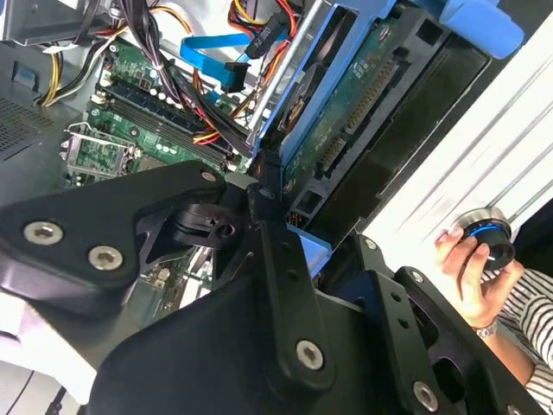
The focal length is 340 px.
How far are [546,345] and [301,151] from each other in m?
0.62

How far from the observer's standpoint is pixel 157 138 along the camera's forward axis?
14.77 inches

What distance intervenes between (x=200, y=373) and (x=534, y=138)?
460 mm

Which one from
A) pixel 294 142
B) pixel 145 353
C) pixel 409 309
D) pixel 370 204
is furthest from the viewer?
pixel 294 142

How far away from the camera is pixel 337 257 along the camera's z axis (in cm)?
12.2

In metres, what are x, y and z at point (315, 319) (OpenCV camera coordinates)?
(0.008, 0.023, 0.071)

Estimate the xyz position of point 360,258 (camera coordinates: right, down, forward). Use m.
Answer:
(0.028, 0.017, 0.112)

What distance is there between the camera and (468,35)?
79mm

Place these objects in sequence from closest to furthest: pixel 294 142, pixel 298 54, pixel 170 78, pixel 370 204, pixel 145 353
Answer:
pixel 145 353 → pixel 370 204 → pixel 294 142 → pixel 298 54 → pixel 170 78

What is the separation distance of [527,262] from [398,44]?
77.0 cm

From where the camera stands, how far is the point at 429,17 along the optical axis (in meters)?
0.08

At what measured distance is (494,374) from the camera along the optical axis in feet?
0.28

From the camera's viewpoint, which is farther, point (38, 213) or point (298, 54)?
point (298, 54)

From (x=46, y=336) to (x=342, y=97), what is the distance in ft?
0.32

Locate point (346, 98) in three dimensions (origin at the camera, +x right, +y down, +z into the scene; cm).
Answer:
(2.2, -3.3, 10.6)

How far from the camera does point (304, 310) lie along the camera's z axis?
7.1 cm

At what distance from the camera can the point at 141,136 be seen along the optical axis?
0.38m

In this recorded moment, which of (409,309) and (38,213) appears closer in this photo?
(38,213)

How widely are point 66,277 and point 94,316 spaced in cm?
1.0

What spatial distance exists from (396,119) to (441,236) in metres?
0.41

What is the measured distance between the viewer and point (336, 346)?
7.6 centimetres

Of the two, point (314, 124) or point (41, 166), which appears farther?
point (41, 166)

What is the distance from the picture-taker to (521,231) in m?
0.69
